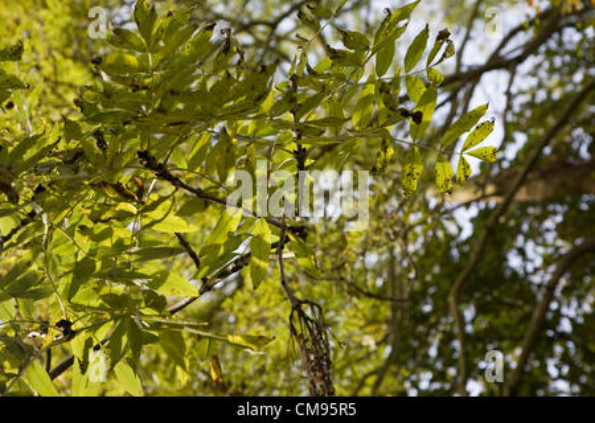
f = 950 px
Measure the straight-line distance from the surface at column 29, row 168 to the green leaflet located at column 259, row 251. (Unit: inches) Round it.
about 11 inches
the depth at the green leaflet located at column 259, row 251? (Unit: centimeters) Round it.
about 108 centimeters
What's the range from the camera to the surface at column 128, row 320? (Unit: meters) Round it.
about 1.04 meters
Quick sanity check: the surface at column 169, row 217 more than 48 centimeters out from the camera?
yes
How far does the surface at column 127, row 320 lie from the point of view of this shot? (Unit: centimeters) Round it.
about 104 centimeters
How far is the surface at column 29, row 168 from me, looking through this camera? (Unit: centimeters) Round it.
about 104 centimeters
